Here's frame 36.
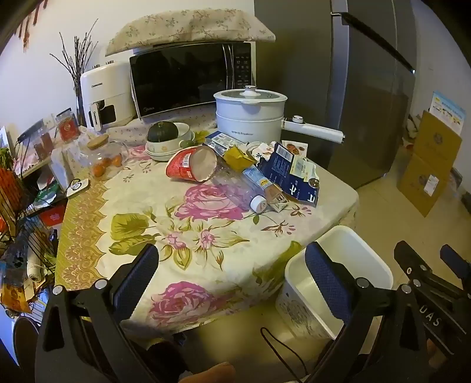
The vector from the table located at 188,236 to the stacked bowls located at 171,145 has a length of 29 centimeters.
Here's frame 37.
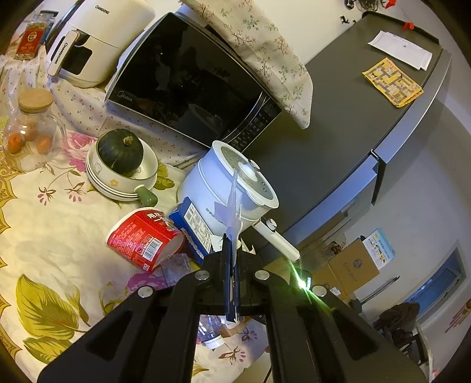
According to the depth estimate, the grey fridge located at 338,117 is 55 centimeters from the camera.
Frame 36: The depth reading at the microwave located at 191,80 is 54 centimeters.
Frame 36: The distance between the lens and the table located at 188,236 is 34 centimeters.
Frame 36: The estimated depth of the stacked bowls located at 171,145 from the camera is 50 centimeters.
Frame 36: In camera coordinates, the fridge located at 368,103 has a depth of 47 centimeters.
